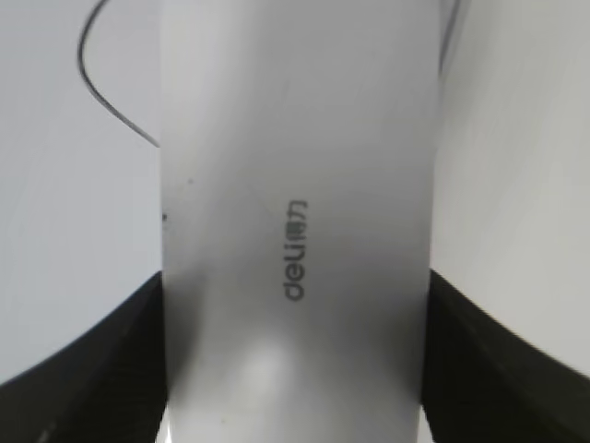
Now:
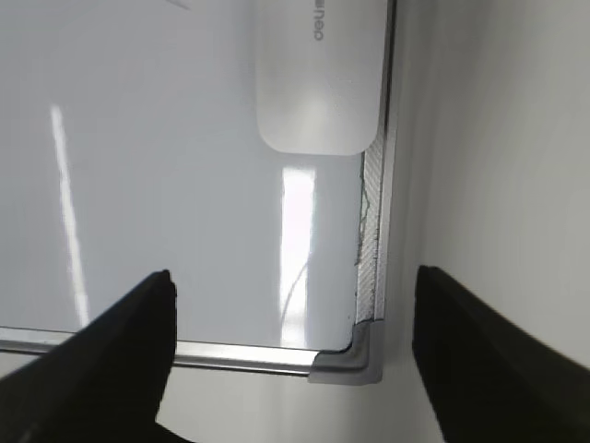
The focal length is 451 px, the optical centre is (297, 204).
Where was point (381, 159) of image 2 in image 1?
hidden
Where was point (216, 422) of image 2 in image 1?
out of view
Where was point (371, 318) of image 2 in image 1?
out of view
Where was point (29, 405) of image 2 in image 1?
on the gripper
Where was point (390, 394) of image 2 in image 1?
out of view
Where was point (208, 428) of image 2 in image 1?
out of view
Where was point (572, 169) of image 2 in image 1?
hidden
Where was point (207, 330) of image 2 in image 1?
out of view
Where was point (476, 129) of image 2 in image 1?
hidden
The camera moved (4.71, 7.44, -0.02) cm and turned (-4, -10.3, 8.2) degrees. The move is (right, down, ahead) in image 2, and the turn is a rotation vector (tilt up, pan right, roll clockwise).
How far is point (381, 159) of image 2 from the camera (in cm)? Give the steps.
Match in image 1: hidden, so can't triangulate
Depth by eye ~ 25.7 cm
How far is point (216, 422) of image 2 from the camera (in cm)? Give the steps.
Match in image 1: out of view, so can't triangulate
Depth by eye ~ 33.0 cm
